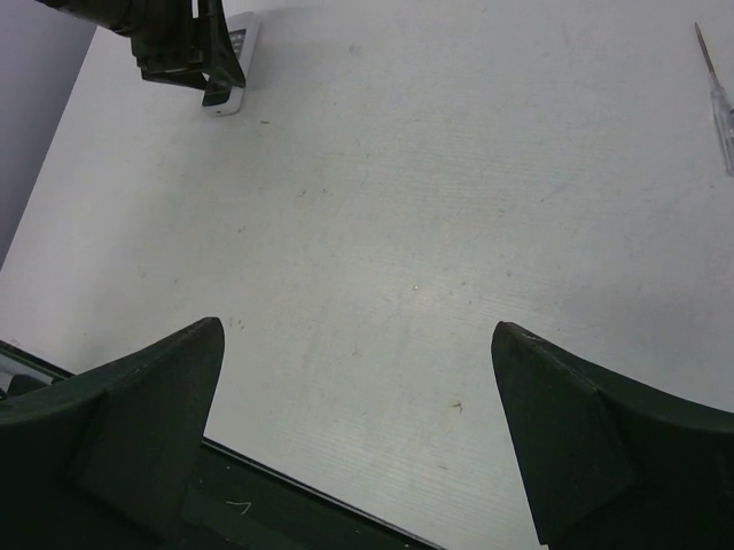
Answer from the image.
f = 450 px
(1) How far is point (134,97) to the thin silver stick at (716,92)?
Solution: 0.656 m
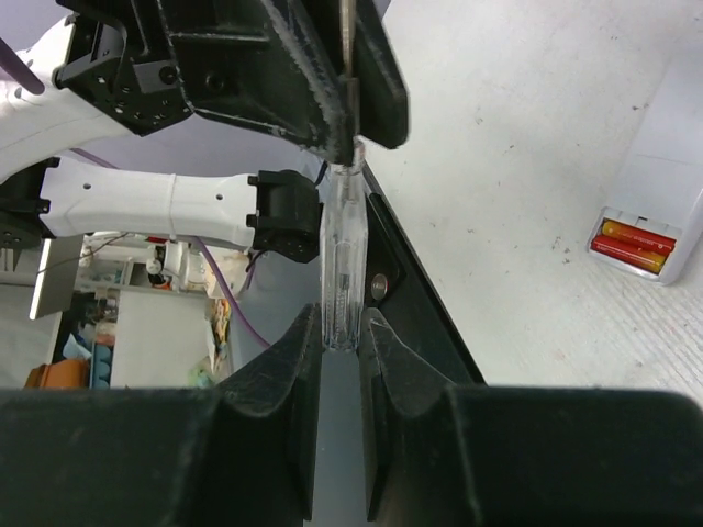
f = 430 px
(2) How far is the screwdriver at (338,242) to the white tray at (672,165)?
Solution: 0.222 m
